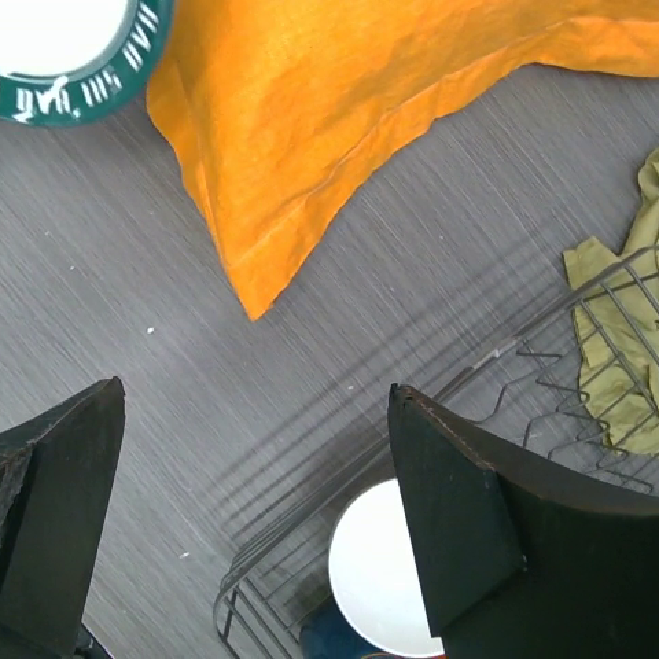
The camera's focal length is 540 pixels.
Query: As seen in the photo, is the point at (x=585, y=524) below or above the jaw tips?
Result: Below
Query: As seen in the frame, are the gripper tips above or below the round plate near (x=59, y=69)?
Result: Below
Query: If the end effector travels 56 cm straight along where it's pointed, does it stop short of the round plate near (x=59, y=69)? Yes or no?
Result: No
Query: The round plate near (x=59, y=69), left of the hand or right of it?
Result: Left
